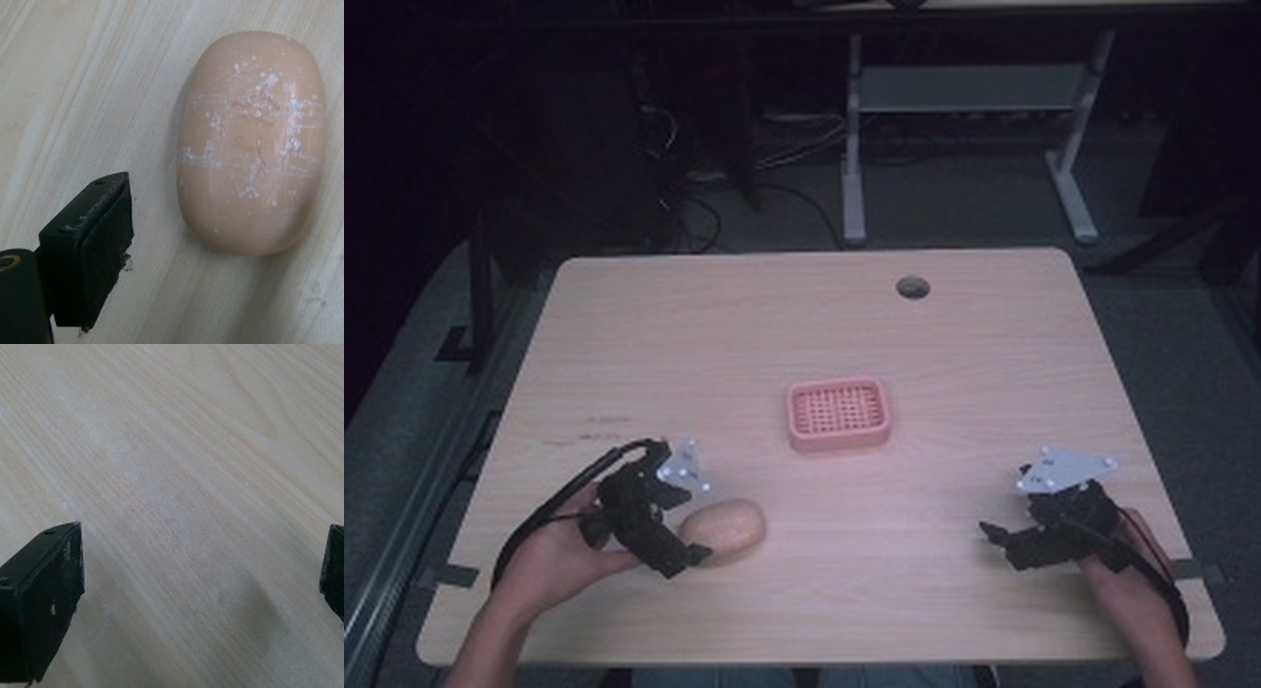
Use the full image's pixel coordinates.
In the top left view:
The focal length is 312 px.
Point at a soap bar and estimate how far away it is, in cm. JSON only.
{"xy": [251, 141], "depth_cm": 11.5}
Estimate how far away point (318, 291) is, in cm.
13.4
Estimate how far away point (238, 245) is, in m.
0.119
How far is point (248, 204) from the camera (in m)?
0.115
